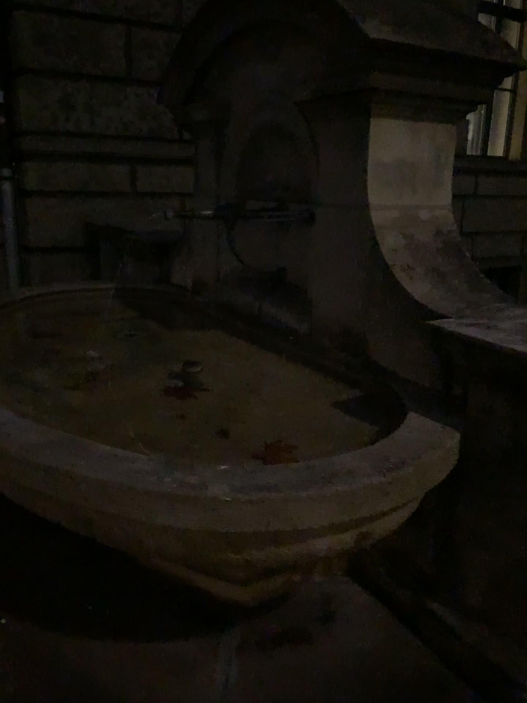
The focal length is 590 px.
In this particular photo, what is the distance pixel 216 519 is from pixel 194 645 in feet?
2.74

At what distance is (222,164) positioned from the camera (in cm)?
303

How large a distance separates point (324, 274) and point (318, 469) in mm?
1102

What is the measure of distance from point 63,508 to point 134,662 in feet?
2.03

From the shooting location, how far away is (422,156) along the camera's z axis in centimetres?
214

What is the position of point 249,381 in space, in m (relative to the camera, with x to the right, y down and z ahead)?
(-0.07, 0.20, 3.12)

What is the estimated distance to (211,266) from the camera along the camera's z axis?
3.34 meters

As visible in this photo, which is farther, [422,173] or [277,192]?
[277,192]

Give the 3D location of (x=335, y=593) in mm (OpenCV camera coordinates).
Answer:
(262, 902, 2121)

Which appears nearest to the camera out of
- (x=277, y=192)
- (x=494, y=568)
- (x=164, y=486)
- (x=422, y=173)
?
(x=164, y=486)

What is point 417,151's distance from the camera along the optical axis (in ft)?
6.96

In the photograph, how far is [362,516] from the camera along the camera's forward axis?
142 centimetres

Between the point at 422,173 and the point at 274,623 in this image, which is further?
the point at 422,173

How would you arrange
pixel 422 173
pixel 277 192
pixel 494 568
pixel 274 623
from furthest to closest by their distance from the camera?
pixel 277 192 → pixel 422 173 → pixel 274 623 → pixel 494 568

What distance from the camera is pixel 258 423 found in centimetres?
306

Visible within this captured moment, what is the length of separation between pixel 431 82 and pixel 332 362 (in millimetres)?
1055

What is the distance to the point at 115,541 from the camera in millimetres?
1517

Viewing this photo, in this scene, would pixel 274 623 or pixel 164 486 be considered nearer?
pixel 164 486

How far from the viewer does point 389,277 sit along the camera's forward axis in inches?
78.4

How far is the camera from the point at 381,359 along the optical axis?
207cm

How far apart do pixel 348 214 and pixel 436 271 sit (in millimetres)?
375

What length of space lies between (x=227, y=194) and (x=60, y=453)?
77.0 inches

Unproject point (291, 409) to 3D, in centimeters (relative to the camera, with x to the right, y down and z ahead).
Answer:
(13, 31, 274)
